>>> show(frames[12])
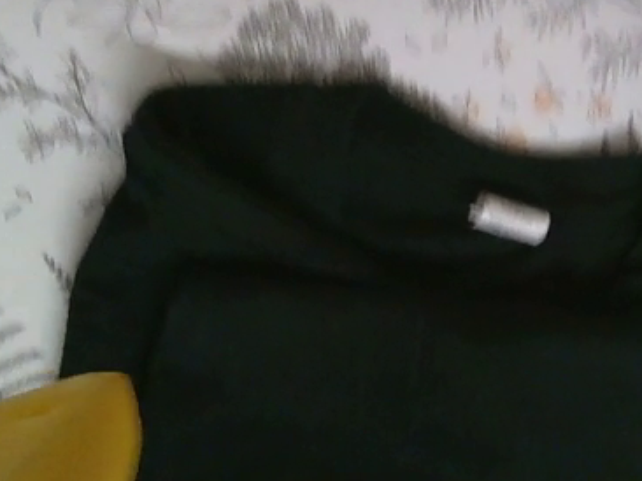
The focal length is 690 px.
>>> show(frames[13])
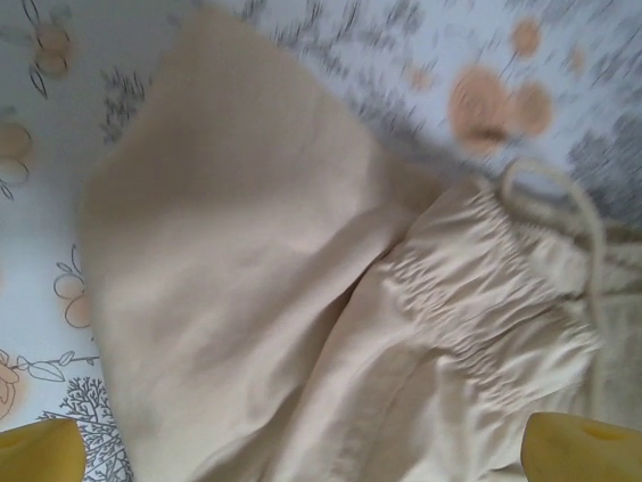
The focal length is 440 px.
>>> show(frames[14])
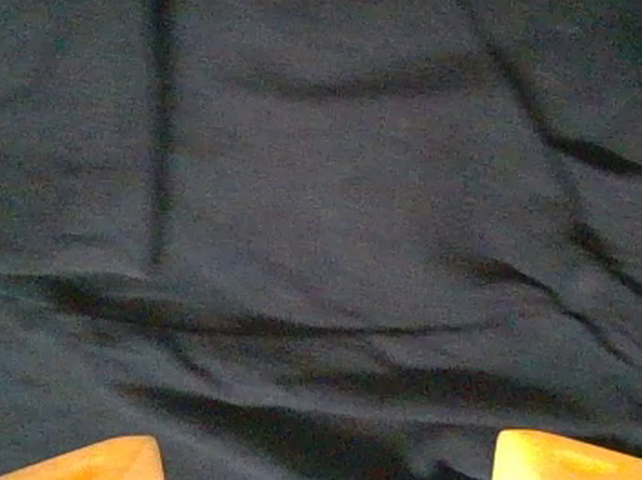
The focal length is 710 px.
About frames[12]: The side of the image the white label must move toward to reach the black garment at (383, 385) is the left.
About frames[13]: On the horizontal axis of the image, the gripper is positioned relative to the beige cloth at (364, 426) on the left.
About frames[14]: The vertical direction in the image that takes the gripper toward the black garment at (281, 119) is up.
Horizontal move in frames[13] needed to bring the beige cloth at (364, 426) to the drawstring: right.
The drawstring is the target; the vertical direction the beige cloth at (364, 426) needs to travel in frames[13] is up.
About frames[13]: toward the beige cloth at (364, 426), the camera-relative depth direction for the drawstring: closer
